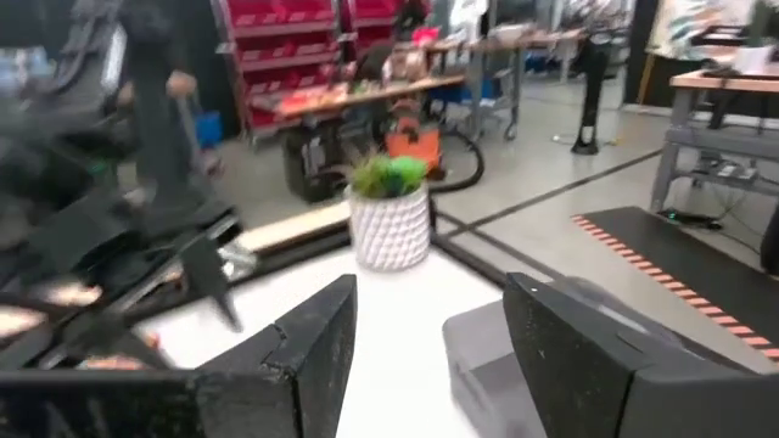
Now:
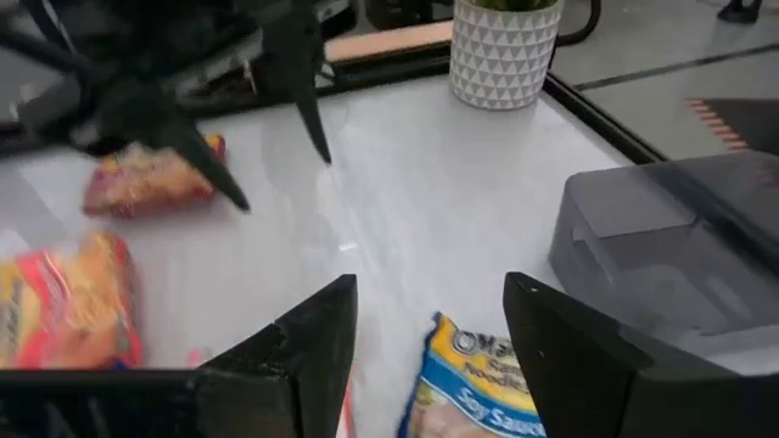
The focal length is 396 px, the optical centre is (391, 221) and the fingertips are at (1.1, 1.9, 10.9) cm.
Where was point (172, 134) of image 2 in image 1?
[121, 343]
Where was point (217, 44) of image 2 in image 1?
[147, 272]
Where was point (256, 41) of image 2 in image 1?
[176, 261]
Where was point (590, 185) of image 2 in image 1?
[462, 325]
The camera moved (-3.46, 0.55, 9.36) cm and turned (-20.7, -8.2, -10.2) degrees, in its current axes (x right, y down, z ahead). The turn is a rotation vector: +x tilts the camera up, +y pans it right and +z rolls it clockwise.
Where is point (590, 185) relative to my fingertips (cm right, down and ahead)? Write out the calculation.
Same point in image 1: (462, 325)
Lens distortion: small
Without the rotation = (462, 325) rotated by (20.7, 8.2, 10.2) degrees = (512, 197)
Shift in x = 512 - 590 = -78 px
Pixels from centre = 512 - 391 = 121 px
Depth = (focal length * move right - pixels from centre * move ahead) / shift = (396 * (-3.46) - 121 * 9.36) / (-78) = (-1370.16 - 1132.56) / (-78) = -2502.72 / (-78) = 32.1 cm
Right of the camera ≈ 16.3 cm
Down from the camera ≈ -2.9 cm
From the fingertips = (right, down, depth) - fingertips = (16.3, -2.9, 32.1) - (1.1, 1.9, 10.9) = (15.2, -4.8, 21.2) cm
Is that point where the fingertips would close? no
